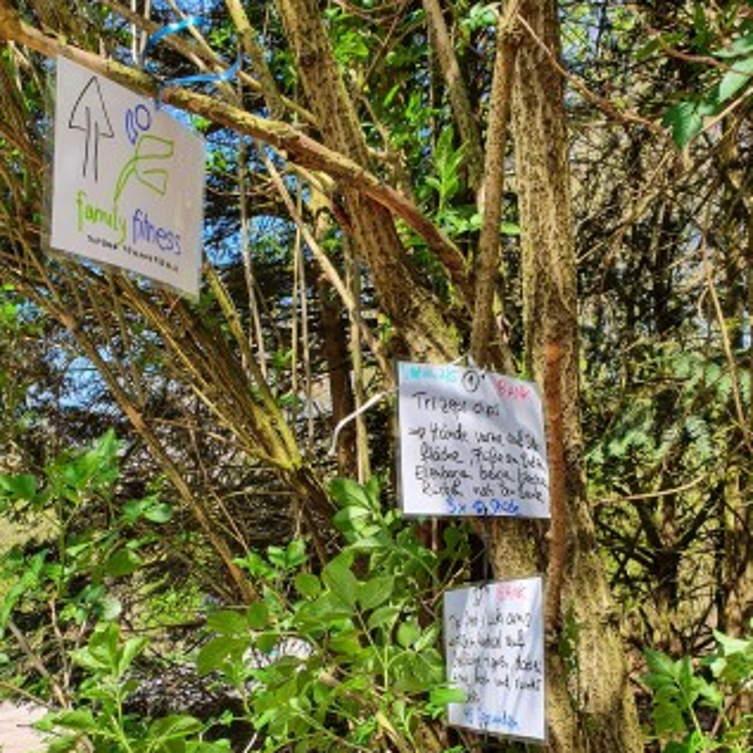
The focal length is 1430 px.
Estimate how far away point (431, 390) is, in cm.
133.4
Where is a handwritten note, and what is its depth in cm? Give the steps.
Location: (124, 181)
Opposite edges: (67, 60), (186, 293)
Apparent size = sqrt((186 - 67)^2 + (293 - 60)^2) = 262 px
Actual size ≈ 23.6 cm
Distance from the camera = focal length * actual size / apparent size = 1430 * 23.6 / 262 = 128.8 cm
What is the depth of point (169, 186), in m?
1.354
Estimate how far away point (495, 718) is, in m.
1.380
